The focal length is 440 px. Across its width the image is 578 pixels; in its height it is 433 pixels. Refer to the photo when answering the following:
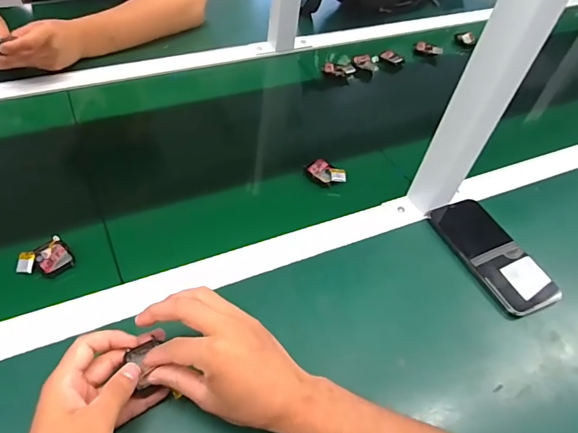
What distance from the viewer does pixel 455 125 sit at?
49.8cm

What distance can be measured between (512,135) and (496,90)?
3.673ft

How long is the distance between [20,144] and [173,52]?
0.40 meters

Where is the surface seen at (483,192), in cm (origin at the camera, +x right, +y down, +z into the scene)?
(75.1, -9.3, 178.6)

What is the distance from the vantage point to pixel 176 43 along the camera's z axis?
2.651 feet

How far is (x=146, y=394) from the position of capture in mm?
374

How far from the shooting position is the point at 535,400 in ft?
1.44

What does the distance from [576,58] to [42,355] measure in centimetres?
145.9

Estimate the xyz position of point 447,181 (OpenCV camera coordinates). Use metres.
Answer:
(0.186, -0.042, 0.541)

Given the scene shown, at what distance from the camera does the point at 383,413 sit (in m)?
0.35

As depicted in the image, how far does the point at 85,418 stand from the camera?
0.30 meters

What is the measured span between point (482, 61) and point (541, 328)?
0.29 m

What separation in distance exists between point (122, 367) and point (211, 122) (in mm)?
629

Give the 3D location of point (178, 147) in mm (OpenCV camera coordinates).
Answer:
(-227, -140, 877)

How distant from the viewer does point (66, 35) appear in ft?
2.19

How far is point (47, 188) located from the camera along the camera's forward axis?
98.4 centimetres

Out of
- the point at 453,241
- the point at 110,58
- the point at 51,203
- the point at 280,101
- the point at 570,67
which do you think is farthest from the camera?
the point at 570,67

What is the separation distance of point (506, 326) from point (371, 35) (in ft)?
1.89

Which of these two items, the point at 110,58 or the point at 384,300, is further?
the point at 110,58

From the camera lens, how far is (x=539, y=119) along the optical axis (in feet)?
4.48

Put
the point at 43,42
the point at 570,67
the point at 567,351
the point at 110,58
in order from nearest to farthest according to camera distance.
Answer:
the point at 567,351, the point at 43,42, the point at 110,58, the point at 570,67

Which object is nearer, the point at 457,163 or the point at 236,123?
the point at 457,163
